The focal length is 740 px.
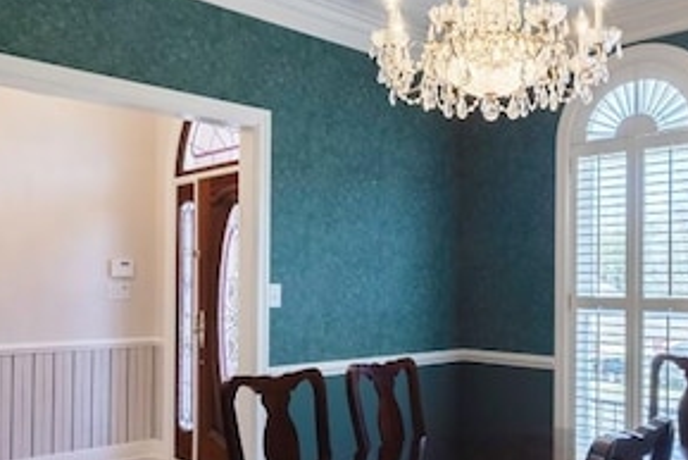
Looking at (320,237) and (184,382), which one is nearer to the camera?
(320,237)

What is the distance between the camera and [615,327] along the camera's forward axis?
386 centimetres

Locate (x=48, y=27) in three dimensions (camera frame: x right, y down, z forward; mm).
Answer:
(-1143, -781, 3059)

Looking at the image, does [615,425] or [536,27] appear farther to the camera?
[615,425]

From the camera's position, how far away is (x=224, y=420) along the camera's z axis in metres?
2.48

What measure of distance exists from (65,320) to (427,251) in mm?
2719

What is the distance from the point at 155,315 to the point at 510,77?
14.0 ft

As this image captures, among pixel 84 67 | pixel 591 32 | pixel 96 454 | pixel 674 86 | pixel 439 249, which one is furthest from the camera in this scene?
pixel 96 454

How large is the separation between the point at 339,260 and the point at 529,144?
136 cm

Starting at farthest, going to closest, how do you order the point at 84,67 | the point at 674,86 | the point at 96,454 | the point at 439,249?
the point at 96,454 > the point at 439,249 > the point at 674,86 > the point at 84,67

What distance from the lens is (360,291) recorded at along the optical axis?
4.15 metres

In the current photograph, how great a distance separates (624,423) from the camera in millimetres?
3755

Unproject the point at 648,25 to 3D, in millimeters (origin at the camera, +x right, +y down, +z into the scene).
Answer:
(1614, -1071, 3879)

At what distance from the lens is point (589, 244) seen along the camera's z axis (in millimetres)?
4015

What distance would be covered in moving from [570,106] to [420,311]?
1.47 meters

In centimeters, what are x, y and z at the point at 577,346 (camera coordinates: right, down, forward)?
(131, 66, 403)

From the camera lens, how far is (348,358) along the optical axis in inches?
160

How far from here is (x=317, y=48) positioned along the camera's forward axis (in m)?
4.01

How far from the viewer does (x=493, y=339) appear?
450cm

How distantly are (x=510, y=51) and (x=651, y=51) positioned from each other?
1.95 m

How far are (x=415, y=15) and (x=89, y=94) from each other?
185cm

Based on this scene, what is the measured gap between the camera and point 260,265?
145 inches

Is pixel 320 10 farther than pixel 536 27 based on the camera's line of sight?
Yes
